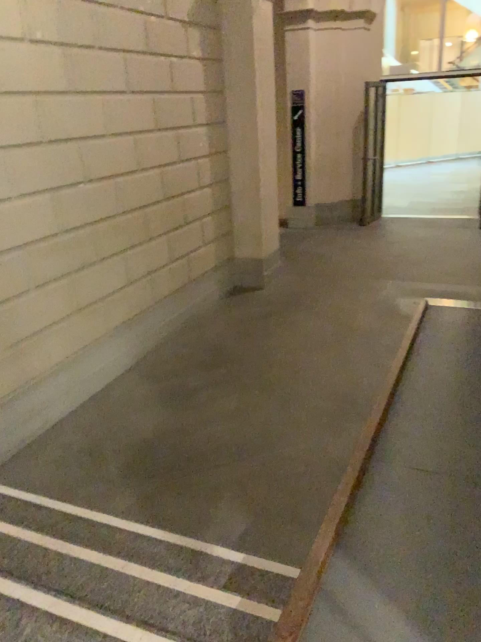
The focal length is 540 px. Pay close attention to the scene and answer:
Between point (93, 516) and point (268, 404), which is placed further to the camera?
point (268, 404)

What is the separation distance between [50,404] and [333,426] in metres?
1.85

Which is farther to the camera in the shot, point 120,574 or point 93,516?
point 93,516

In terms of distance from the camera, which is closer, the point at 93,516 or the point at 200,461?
the point at 93,516

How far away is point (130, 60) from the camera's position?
13.0 ft

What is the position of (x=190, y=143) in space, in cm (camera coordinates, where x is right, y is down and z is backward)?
(-47, -163, -497)

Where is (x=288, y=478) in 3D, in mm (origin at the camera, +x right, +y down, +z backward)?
(255, 873, -2932)

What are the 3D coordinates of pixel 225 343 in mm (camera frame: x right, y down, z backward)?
(-140, 213, -4676)

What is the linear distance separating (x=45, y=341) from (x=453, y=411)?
2.53m

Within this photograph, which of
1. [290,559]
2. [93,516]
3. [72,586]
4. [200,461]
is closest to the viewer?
[72,586]

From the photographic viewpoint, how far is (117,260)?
411 cm

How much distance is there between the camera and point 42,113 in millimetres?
3225

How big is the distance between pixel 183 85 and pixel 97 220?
1746mm

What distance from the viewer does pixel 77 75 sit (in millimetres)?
3477

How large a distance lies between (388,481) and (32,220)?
8.07 ft

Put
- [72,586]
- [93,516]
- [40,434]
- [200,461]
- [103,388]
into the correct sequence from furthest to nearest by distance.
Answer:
[103,388], [40,434], [200,461], [93,516], [72,586]

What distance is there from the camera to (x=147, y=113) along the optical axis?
4262 millimetres

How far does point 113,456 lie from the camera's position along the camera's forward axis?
3207mm

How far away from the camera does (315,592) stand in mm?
1766

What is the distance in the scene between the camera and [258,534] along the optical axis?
99.8 inches

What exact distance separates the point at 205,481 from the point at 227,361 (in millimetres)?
1511

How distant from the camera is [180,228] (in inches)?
196

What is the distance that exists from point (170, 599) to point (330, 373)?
239cm
